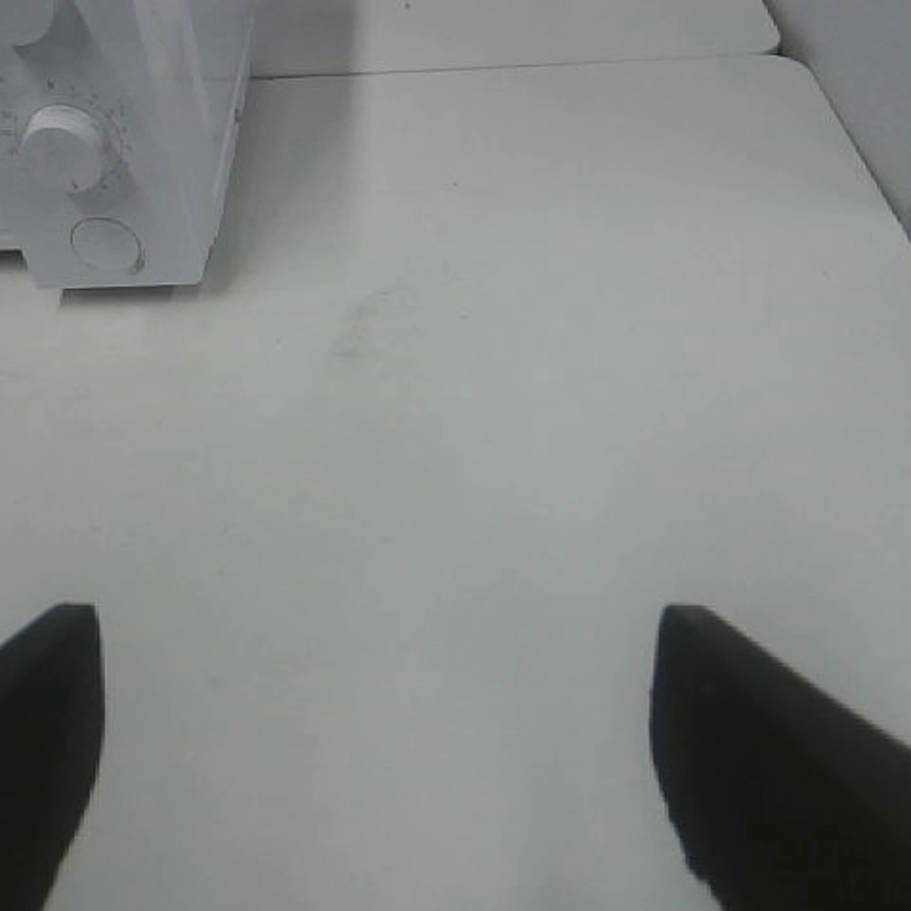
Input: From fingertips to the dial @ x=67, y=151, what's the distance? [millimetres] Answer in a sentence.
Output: The gap is 384 millimetres.
